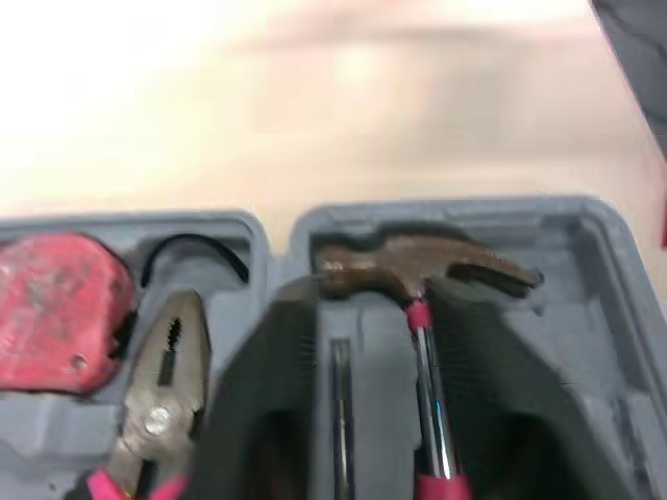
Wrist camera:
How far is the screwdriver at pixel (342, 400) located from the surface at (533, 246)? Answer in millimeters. Approximately 89 millimeters.
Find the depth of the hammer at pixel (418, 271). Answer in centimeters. Approximately 14.3 centimeters.
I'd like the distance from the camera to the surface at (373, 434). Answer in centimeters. Approximately 12.3 centimeters.
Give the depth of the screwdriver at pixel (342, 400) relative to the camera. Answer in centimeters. Approximately 12.7 centimeters.
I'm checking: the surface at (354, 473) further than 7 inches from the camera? No.
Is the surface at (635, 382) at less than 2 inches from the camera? No.
